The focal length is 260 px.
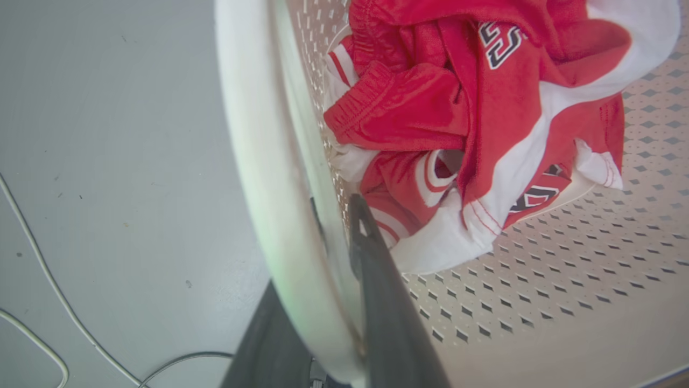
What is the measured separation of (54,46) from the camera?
0.35m

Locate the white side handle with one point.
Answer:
(253, 161)
